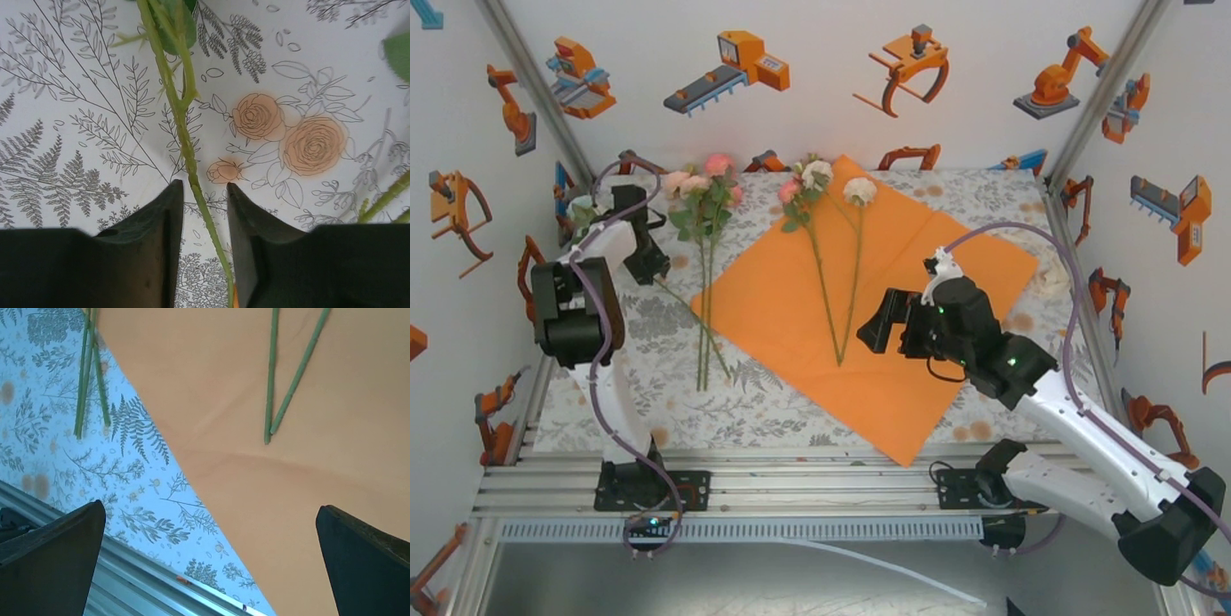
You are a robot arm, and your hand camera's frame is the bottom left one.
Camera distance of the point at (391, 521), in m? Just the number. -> 0.274
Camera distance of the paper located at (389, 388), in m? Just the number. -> 0.275
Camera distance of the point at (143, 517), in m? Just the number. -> 0.422
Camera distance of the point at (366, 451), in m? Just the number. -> 0.284
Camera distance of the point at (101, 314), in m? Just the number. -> 0.461
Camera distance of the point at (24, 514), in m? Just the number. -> 0.564
